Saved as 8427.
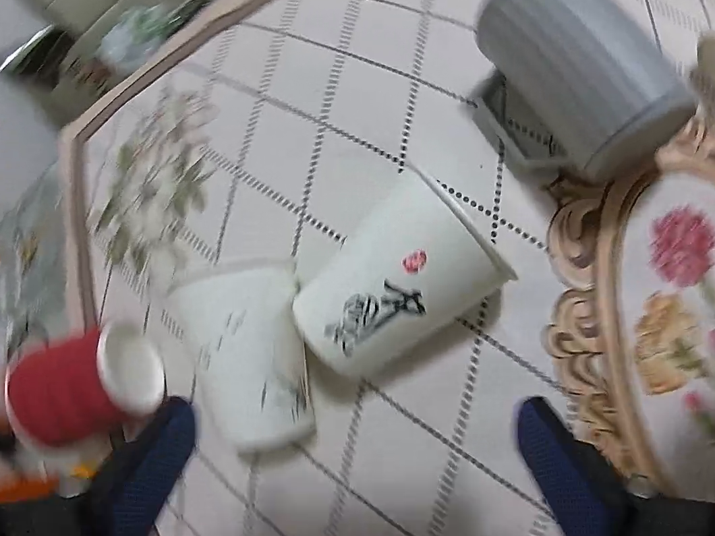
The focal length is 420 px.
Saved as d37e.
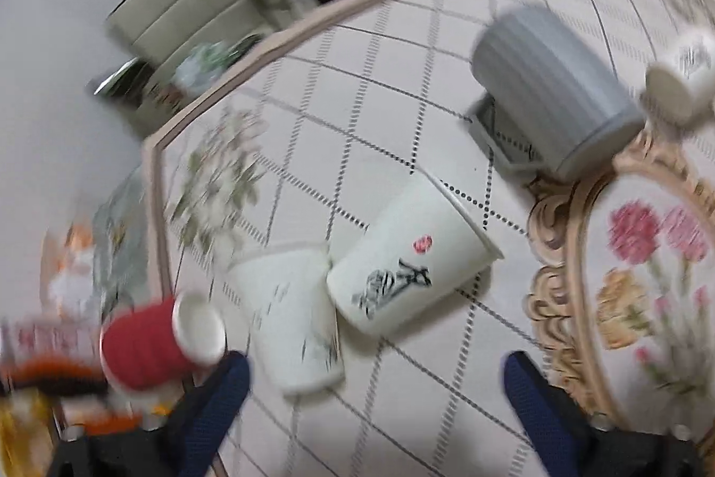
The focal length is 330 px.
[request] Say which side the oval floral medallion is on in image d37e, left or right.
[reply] right
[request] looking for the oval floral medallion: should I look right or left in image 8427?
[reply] right
